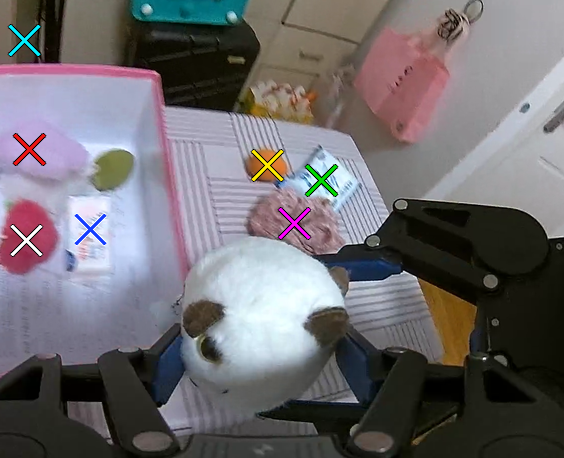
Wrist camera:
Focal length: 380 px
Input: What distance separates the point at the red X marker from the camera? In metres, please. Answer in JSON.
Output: {"result_m": 0.260}
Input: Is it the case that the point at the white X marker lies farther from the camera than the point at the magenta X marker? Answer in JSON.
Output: {"result": false}
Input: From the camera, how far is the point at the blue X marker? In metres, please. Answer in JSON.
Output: {"result_m": 0.308}
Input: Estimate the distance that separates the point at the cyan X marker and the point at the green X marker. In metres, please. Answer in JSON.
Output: {"result_m": 1.153}
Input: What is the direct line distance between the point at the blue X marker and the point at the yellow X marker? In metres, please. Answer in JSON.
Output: {"result_m": 0.222}
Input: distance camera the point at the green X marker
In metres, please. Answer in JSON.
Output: {"result_m": 0.494}
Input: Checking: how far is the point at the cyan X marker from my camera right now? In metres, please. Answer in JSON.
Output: {"result_m": 0.924}
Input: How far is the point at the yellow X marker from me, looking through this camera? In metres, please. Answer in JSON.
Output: {"result_m": 0.449}
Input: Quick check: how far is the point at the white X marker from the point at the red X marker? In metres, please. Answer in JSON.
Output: {"result_m": 0.077}
